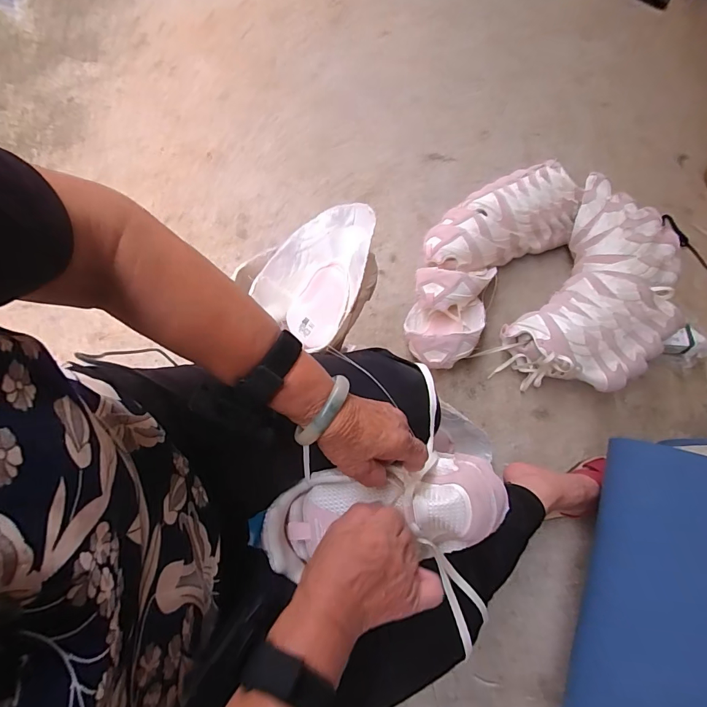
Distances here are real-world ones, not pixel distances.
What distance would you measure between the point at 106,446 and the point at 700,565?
745mm

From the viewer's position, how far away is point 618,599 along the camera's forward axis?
602mm

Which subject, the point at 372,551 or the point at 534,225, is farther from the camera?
the point at 534,225

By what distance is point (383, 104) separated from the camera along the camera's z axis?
1087 millimetres

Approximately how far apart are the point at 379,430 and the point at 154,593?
188 mm

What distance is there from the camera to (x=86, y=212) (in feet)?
0.752

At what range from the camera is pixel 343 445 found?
321 mm

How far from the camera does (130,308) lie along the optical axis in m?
0.263

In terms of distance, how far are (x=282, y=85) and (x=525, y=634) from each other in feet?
4.605

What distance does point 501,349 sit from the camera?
798 mm

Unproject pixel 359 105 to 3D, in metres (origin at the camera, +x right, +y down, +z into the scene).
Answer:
(0.017, -0.669, 1.077)

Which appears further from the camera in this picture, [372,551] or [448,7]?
[448,7]

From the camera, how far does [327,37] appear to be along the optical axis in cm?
120.1

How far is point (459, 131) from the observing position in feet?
3.457

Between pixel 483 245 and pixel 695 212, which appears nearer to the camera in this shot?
pixel 483 245

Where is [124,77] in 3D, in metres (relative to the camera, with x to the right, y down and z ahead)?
(-0.657, -0.793, 1.144)

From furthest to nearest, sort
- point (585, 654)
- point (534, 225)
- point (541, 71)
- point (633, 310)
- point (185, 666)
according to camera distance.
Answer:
point (541, 71), point (534, 225), point (633, 310), point (585, 654), point (185, 666)

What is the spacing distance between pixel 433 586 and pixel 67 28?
1.695 m

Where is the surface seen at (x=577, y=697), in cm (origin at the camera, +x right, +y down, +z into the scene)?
(31.9, 49.0, 56.8)

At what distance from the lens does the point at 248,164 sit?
101.1cm

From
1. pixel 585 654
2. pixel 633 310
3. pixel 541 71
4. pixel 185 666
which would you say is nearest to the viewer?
pixel 185 666

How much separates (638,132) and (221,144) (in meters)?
1.137

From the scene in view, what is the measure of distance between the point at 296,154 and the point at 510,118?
59.1 cm
